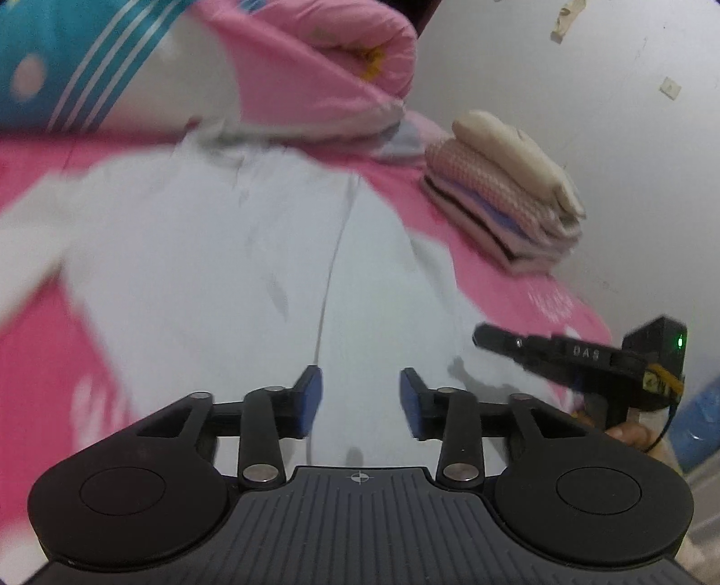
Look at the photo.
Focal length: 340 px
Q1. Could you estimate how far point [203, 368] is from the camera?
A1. 19.2 centimeters.

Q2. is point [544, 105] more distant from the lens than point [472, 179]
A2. Yep.

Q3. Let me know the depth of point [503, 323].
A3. 40.8 centimeters.

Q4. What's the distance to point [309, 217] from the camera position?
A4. 38.0 centimeters.

